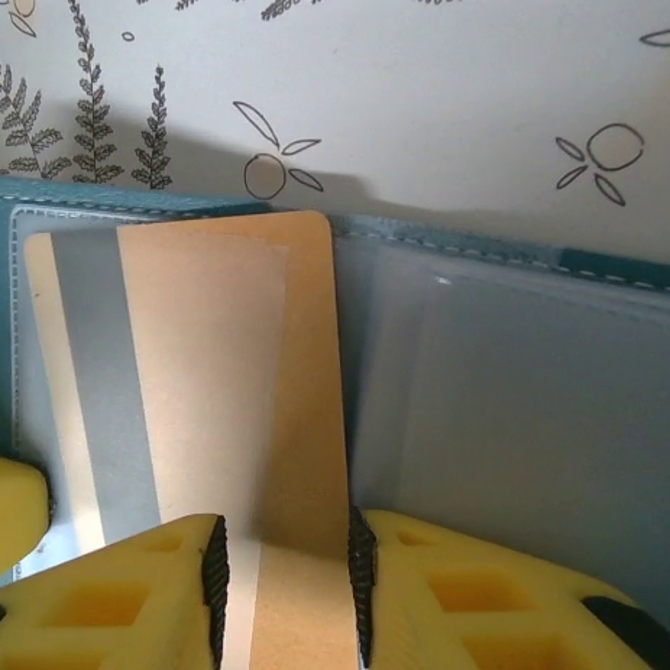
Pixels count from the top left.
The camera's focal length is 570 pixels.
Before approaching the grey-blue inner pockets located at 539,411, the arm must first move 33 millimetres right and 30 millimetres up.
